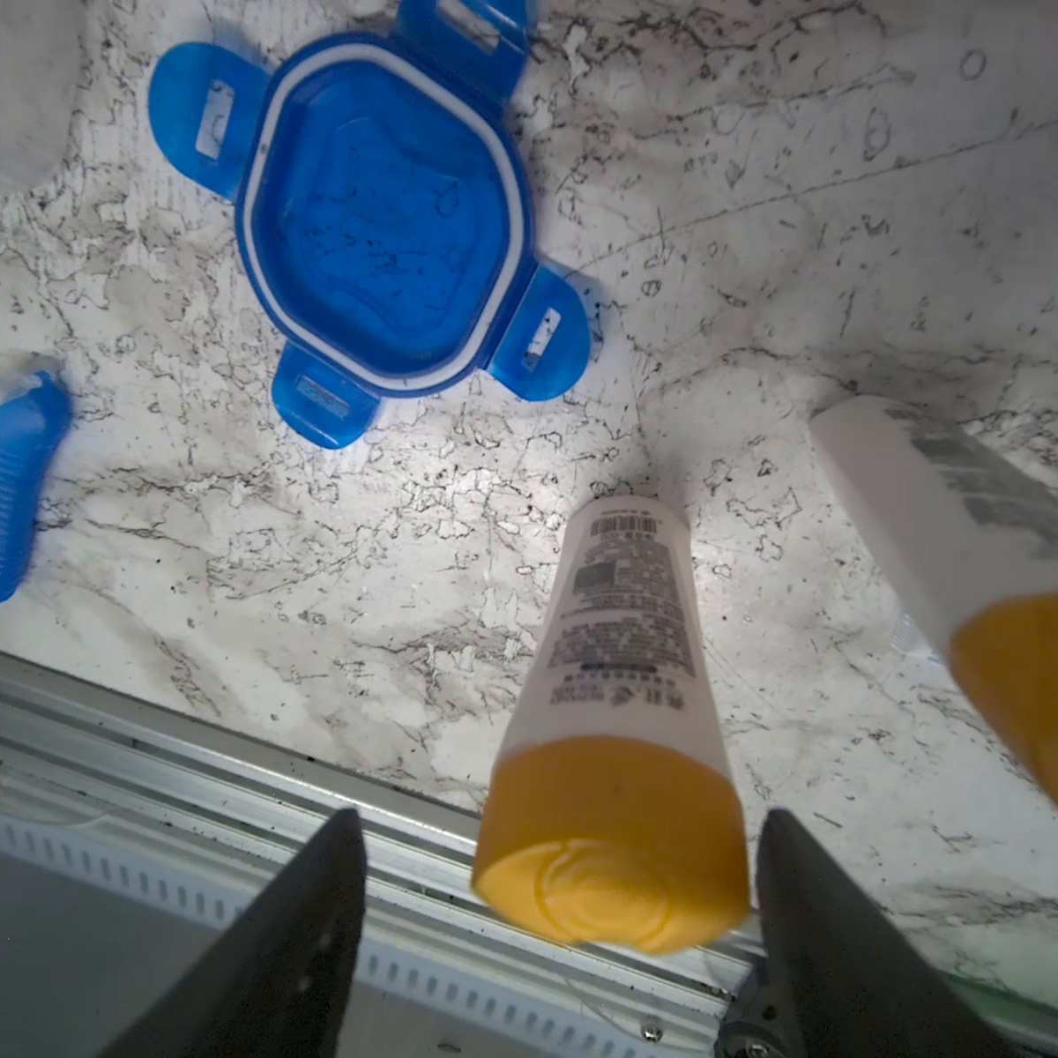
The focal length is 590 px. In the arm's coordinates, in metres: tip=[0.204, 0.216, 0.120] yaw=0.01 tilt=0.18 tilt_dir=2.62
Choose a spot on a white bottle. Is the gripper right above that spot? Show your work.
White bottle: at (609, 623)
Going straight down, the gripper lands at: (569, 850)
Error right in the picture ≈ 0.002 m
Error up in the picture ≈ 0.016 m
Picture right, in the arm's axes = (cos(yaw), sin(yaw)) = (cos(0.01), sin(0.01)) = (1.000, 0.010)
Picture up, in the arm's axes = (-sin(yaw), cos(yaw)) = (-0.010, 1.000)
Move = error right · picture right + error up · picture up = 0.002 · (1.000, 0.010) + 0.016 · (-0.010, 1.000) = (0.002, 0.016) m
Goal = tip + move = (0.204, 0.216) + (0.002, 0.016) = (0.206, 0.232) m
Distance to move = √(0.002² + 0.016²) = 0.016 m
Lined up (within 0.02 m)? 0.016 < 0.02, so yes
